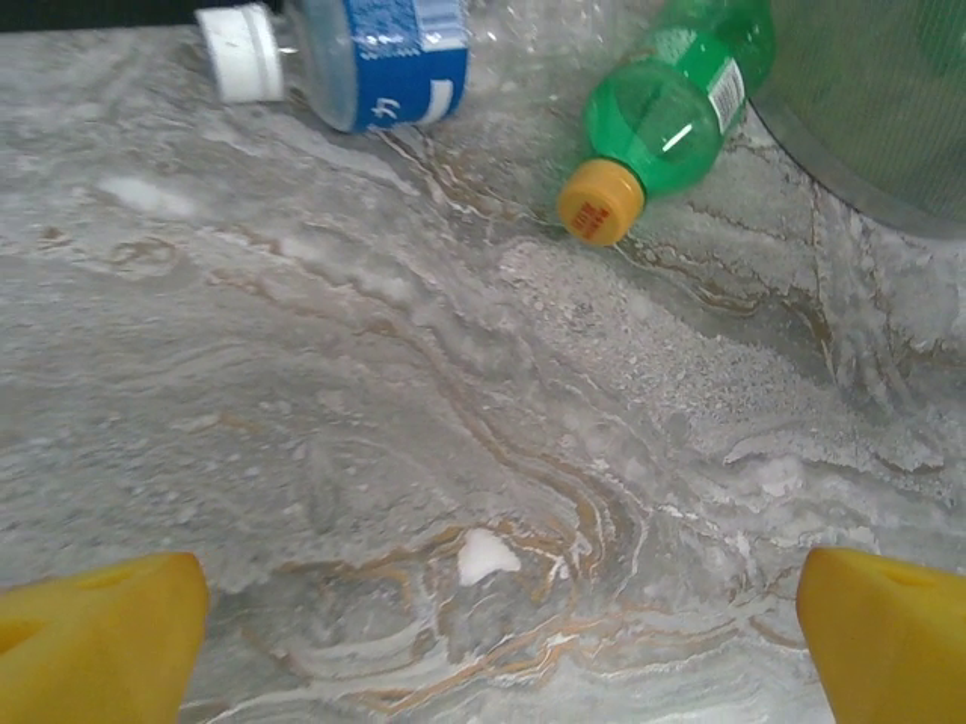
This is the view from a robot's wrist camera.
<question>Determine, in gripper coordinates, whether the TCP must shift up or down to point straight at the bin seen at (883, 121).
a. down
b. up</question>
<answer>b</answer>
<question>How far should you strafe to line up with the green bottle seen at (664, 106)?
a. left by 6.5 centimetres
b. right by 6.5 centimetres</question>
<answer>b</answer>
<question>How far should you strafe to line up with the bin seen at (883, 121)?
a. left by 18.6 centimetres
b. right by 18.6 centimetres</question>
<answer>b</answer>
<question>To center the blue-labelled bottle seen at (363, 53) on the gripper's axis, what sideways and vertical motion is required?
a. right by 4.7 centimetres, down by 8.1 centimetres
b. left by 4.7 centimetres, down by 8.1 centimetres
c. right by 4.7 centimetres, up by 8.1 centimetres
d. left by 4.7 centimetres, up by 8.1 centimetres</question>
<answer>d</answer>
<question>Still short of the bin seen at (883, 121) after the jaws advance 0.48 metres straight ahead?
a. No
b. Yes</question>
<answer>a</answer>
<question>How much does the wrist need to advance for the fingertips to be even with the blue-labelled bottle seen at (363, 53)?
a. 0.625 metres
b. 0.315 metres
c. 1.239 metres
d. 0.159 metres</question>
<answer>d</answer>
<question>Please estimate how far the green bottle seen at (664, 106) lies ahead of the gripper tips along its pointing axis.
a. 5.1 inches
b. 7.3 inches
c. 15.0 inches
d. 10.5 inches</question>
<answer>b</answer>
